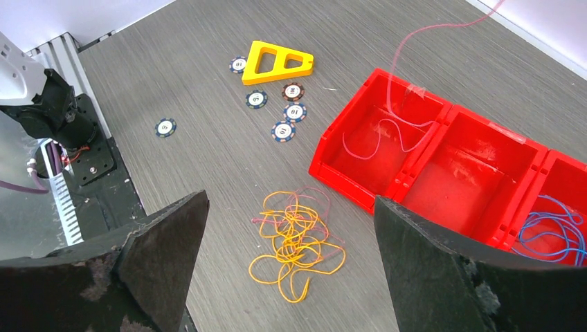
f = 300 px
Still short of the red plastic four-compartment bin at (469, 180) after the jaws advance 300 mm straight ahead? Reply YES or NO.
NO.
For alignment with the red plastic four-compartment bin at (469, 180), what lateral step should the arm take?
257 mm right, approximately.
